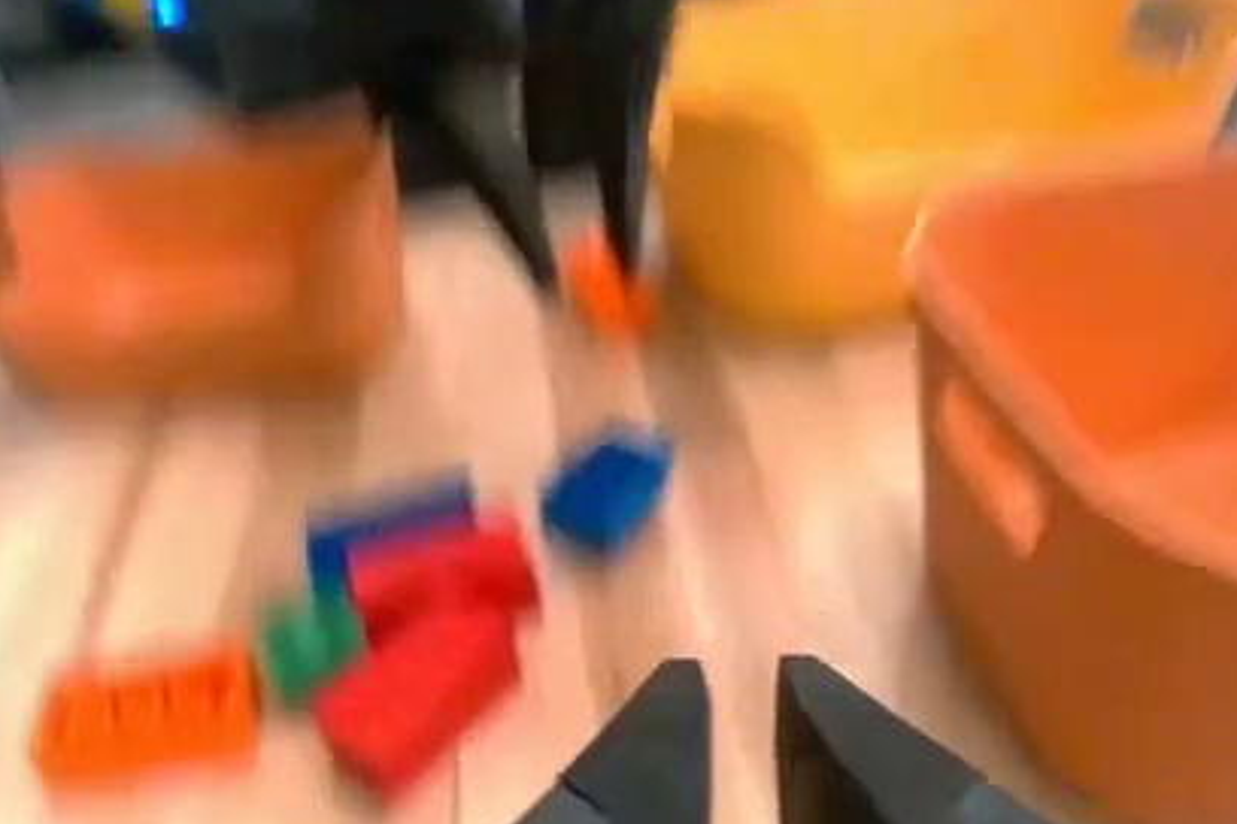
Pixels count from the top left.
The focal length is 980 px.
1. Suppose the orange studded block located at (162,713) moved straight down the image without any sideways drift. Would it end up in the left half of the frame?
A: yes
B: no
A: yes
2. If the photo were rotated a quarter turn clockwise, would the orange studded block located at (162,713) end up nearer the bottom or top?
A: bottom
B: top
B: top
